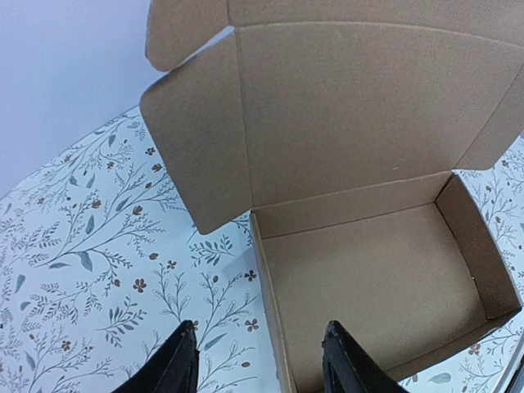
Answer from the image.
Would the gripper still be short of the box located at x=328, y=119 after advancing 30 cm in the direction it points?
no
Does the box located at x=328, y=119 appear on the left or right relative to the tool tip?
right
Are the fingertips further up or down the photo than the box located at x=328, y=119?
down
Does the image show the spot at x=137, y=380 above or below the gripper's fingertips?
below
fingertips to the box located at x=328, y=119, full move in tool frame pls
4.6 cm right / 5.5 cm up / 12.4 cm forward
